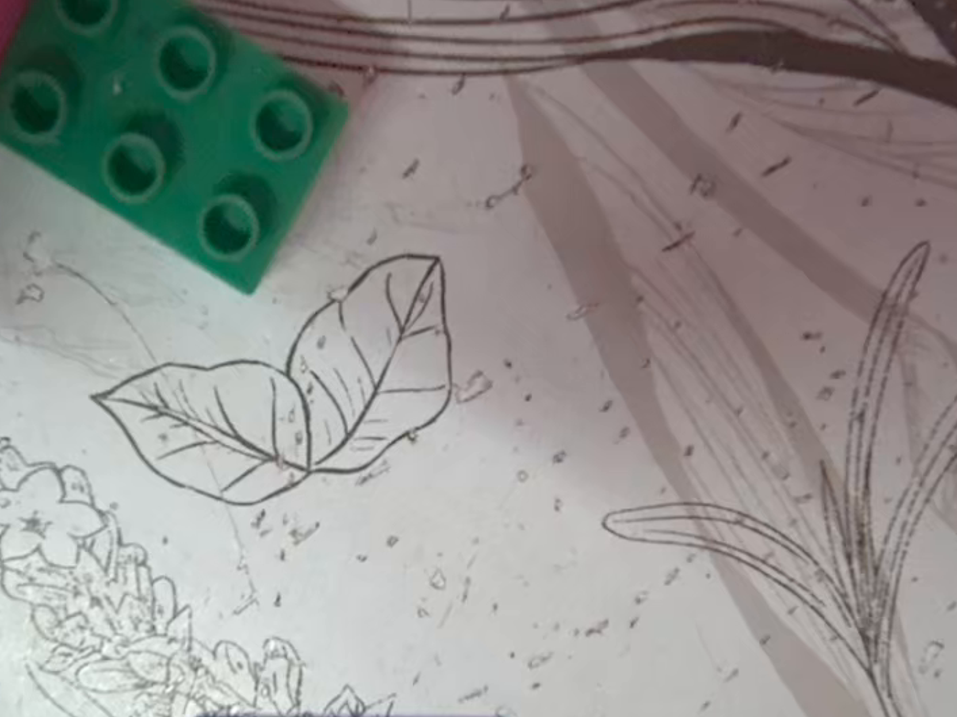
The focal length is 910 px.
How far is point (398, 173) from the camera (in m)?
0.159
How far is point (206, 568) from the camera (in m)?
0.174
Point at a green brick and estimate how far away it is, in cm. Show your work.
Location: (140, 98)
Opposite edges: (101, 201), (214, 18)
Apparent span = √((214 - 101)² + (201 - 18)²) = 215 px
Actual span ≈ 3.0 cm
Distance = focal length × actual span / apparent span = 910 × 3.0 / 215 = 12.7 cm
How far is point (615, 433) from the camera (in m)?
0.169
